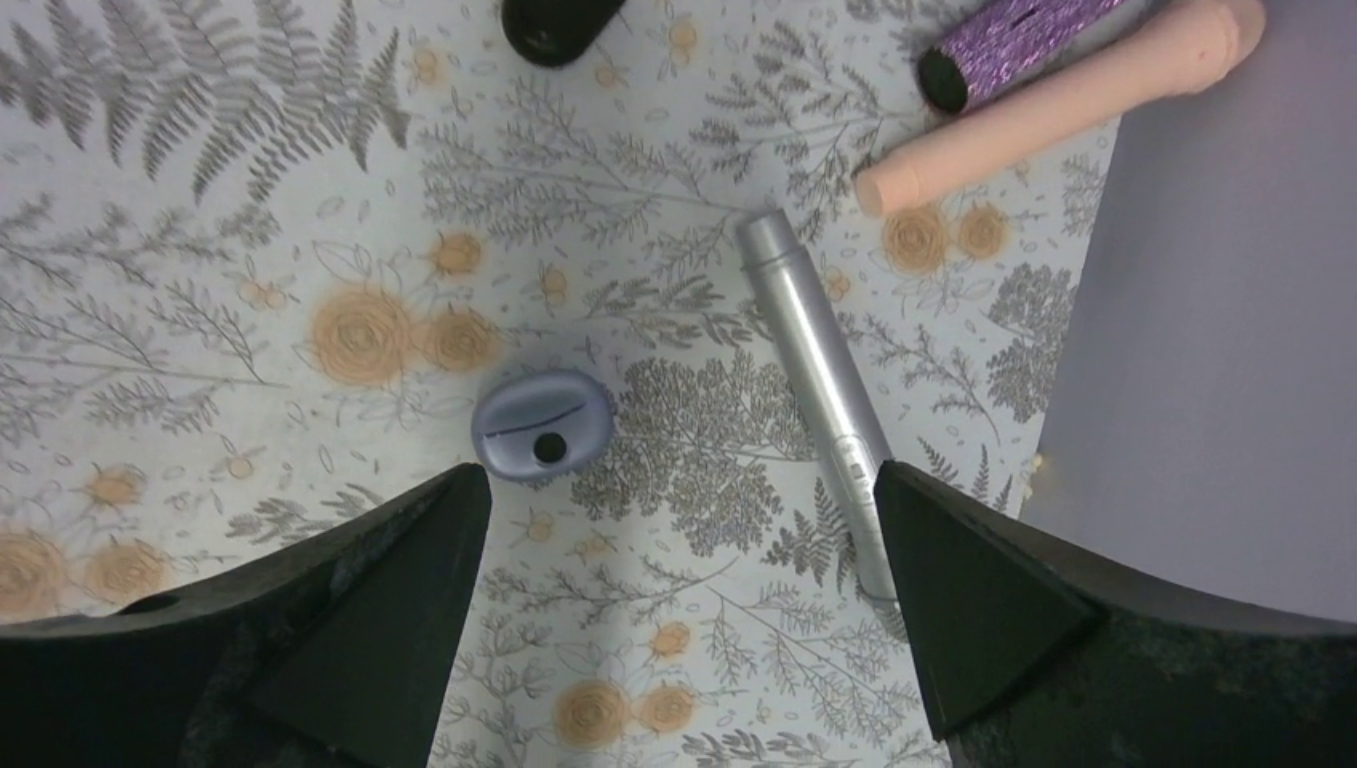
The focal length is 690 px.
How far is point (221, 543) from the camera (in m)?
0.30
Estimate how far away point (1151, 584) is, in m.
0.08
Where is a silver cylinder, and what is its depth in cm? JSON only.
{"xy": [824, 400], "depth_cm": 33.4}
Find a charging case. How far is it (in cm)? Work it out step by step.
Location: (543, 426)
Opposite edges: (474, 449), (611, 403)
Span in pixels = √((611 - 474)² + (449 - 403)²) = 145 px
Physical span ≈ 6.4 cm
Depth = focal length · physical span / span in pixels = 690 · 6.4 / 145 = 30.5 cm
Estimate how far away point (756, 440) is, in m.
0.36
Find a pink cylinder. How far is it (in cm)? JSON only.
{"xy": [1056, 104], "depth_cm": 34.5}
